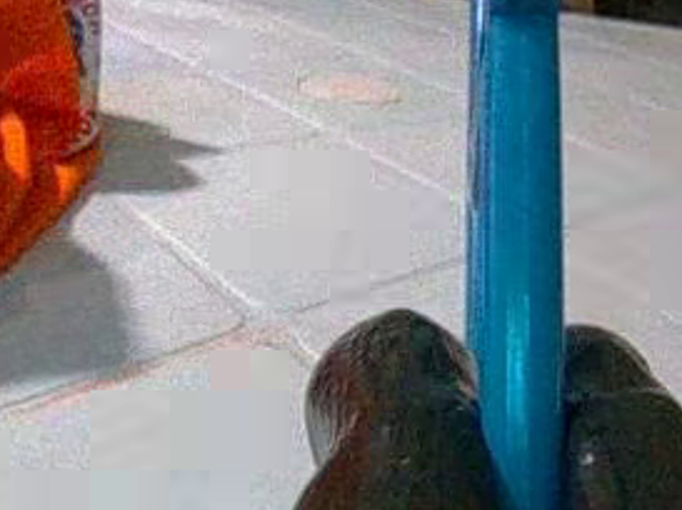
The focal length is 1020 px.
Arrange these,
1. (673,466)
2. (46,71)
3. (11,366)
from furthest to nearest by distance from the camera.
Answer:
1. (46,71)
2. (11,366)
3. (673,466)

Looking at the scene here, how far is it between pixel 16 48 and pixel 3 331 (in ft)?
0.357

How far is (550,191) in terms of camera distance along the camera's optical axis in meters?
0.085

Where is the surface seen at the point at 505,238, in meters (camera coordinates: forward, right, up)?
(0.083, 0.014, 0.001)

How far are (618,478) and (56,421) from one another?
0.485ft

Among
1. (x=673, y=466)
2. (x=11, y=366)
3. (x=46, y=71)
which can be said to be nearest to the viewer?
(x=673, y=466)

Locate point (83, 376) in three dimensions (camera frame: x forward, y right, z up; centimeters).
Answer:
(21.1, -5.3, -2.5)

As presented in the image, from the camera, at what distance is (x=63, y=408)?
0.199 metres

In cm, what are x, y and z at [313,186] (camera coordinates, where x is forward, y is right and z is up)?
(34.7, -0.9, 2.3)

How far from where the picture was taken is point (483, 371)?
0.079 m

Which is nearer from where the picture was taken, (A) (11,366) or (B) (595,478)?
(B) (595,478)

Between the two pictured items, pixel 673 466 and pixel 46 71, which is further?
pixel 46 71

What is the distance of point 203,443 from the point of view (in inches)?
7.61

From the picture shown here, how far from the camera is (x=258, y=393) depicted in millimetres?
214

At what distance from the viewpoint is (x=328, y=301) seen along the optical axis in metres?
0.261

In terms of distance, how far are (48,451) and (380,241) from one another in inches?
5.65

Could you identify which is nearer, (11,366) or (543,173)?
(543,173)

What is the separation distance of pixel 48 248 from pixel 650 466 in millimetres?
224

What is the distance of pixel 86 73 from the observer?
32.9cm

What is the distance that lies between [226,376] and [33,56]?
136 mm

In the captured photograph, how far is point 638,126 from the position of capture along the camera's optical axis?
20.00 inches

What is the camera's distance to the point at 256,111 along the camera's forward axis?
1.415 ft

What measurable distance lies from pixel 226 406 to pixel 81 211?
0.361 feet
